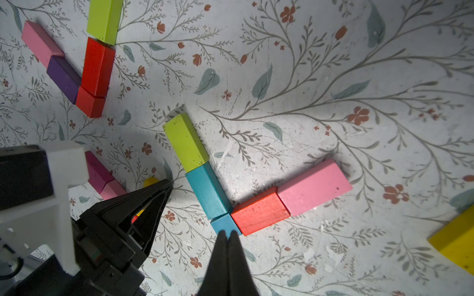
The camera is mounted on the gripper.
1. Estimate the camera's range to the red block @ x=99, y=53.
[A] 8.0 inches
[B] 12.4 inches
A
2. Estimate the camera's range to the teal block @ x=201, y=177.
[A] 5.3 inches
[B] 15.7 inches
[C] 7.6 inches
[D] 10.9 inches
C
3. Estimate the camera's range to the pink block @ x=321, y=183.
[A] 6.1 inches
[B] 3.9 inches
A
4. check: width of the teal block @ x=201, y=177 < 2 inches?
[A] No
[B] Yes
B
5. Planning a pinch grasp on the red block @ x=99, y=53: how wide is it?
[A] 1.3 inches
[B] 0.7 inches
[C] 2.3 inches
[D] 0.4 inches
A
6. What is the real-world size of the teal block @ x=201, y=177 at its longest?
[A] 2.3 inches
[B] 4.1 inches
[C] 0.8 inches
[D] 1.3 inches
A
